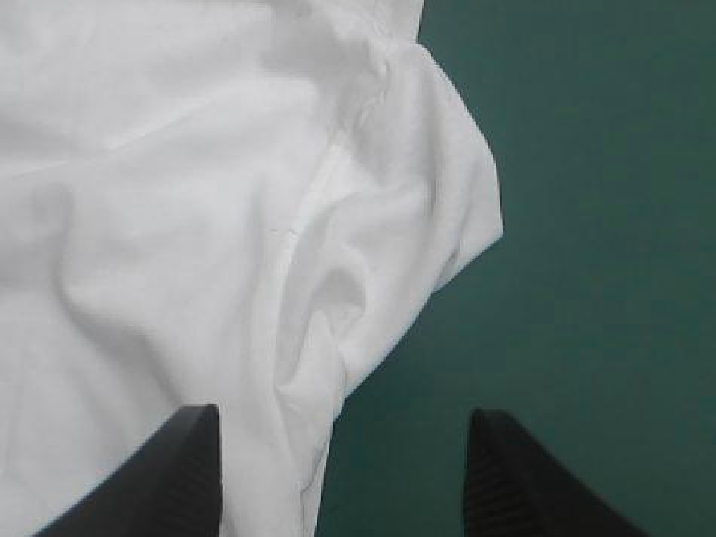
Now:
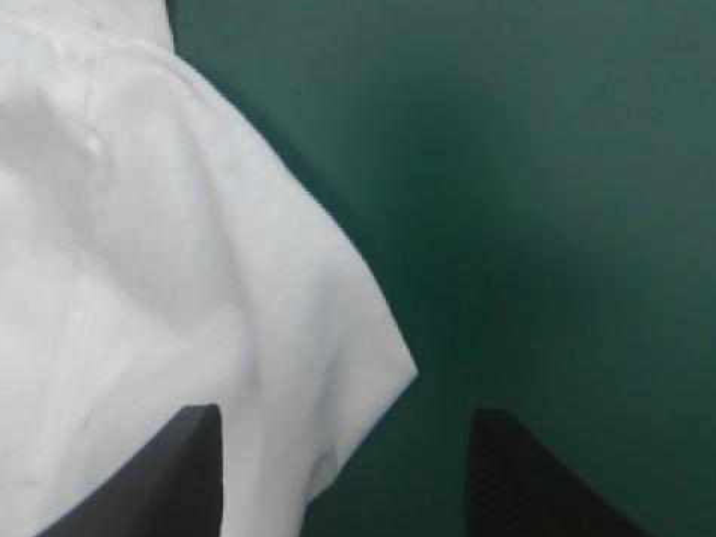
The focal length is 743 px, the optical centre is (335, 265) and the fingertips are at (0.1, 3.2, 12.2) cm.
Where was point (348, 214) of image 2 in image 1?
[489, 140]
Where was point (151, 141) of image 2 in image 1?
[406, 78]
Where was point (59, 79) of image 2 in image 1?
[375, 37]
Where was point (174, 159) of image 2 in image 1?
[412, 90]
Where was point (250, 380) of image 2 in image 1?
[419, 213]
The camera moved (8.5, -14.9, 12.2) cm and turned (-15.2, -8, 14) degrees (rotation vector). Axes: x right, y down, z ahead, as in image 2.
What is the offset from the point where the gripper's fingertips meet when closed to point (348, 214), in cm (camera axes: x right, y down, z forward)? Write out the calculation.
Same point in image 1: (489, 140)
Lens distortion: small
Corrected for the turn = (489, 140) rotated by (15.2, 8, -14) degrees = (555, -139)
Shift in y = -139 - 214 = -353 px
Pixels from centre = -139 - 265 = -404 px
Depth = (focal length * move down - pixels from centre * move ahead) / shift = (743 * (-14.9) - (-404) * 12.2) / (-353) = (-11070.7 - (-4928.8)) / (-353) = -6141.9 / (-353) = 17.4 cm
Right of the camera = (x - centre x) * depth / focal length = (348 - 335) * 17.4 / 743 = 0.3 cm
Down from the camera = (y - centre y) * depth / focal length = (214 - 265) * 17.4 / 743 = -1.2 cm
Offset = (right, down, depth) - fingertips = (0.3, -1.2, 17.4) - (0.1, 3.2, 12.2) = (0.2, -4.4, 5.2) cm
Between the fingers? no
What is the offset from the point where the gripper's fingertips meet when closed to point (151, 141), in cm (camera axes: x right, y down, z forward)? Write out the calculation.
Same point in image 1: (406, 78)
Lens distortion: small
Corrected for the turn = (406, 78) rotated by (15.2, 8, -14) degrees = (446, -185)
Shift in y = -185 - 141 = -326 px
Pixels from centre = -185 - 265 = -450 px
Depth = (focal length * move down - pixels from centre * move ahead) / shift = (743 * (-14.9) - (-450) * 12.2) / (-326) = (-11070.7 - (-5490)) / (-326) = -5580.7 / (-326) = 17.1 cm
Right of the camera = (x - centre x) * depth / focal length = (151 - 335) * 17.1 / 743 = -4.2 cm
Down from the camera = (y - centre y) * depth / focal length = (141 - 265) * 17.1 / 743 = -2.9 cm
Offset = (right, down, depth) - fingertips = (-4.2, -2.9, 17.1) - (0.1, 3.2, 12.2) = (-4.3, -6.1, 4.9) cm
Between the fingers? no
